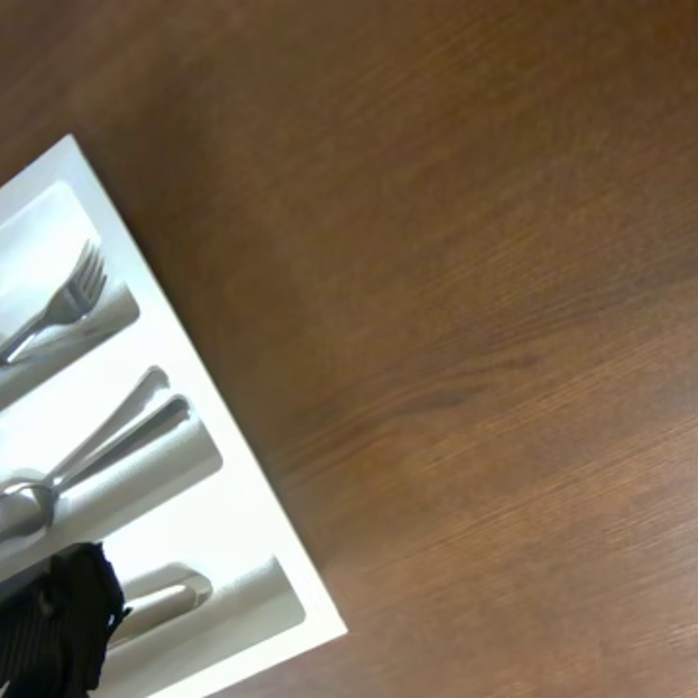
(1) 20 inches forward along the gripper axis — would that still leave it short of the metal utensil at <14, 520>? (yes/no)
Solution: no
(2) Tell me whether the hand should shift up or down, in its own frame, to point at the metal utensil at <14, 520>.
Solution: Down.
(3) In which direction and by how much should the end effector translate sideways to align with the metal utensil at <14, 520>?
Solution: 27.5 centimeters to the left.
